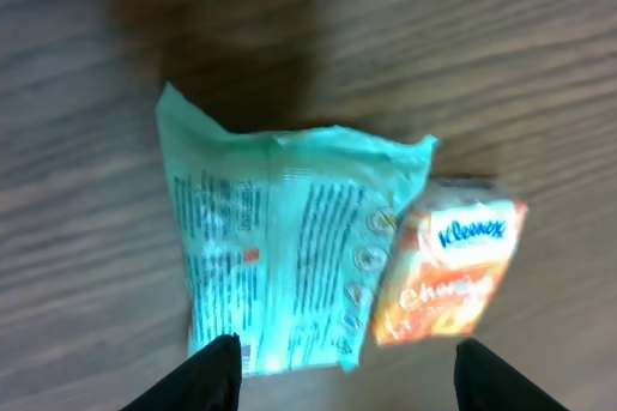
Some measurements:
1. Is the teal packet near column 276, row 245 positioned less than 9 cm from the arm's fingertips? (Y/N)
Y
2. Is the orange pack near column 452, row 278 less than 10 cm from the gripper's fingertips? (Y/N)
Y
